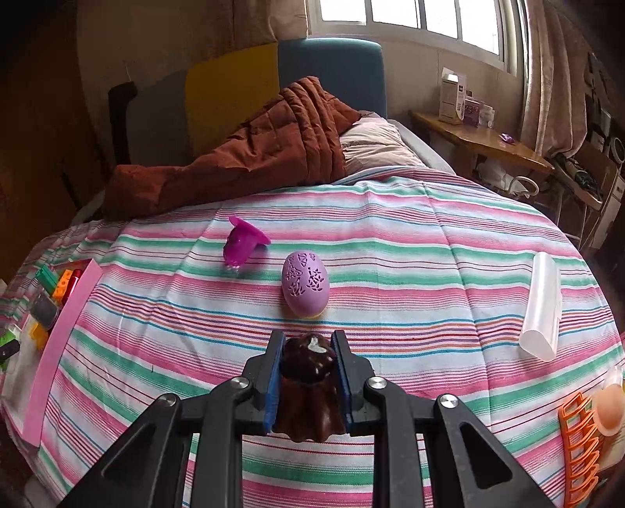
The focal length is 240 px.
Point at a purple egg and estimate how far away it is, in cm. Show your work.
Location: (306, 283)
Opposite edges: (281, 284), (329, 284)
Span in pixels = 329 − 281 = 48 px
Actual span ≈ 4.3 cm
Distance = focal length × actual span / span in pixels = 240 × 4.3 / 48 = 21.5 cm
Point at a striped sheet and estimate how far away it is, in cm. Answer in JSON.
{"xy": [410, 250], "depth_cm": 26.0}
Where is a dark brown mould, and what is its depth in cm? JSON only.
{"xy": [308, 390], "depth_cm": 10.0}
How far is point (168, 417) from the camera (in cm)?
5.6
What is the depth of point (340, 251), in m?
0.266
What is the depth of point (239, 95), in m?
0.665
